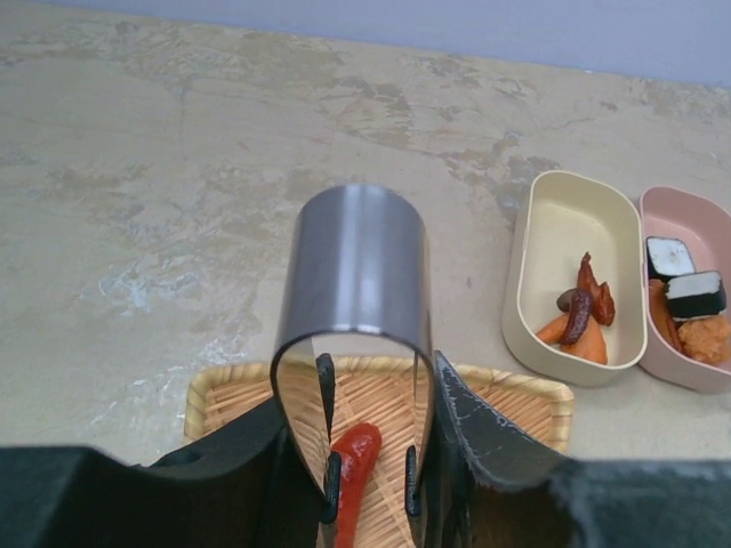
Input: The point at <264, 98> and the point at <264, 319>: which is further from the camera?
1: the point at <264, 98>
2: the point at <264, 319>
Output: 1
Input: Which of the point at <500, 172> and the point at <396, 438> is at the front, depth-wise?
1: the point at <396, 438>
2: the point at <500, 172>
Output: 1
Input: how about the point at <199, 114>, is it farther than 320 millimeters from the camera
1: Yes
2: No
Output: 1
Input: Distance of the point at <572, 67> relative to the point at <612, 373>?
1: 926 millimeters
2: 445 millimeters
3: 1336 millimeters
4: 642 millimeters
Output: 2
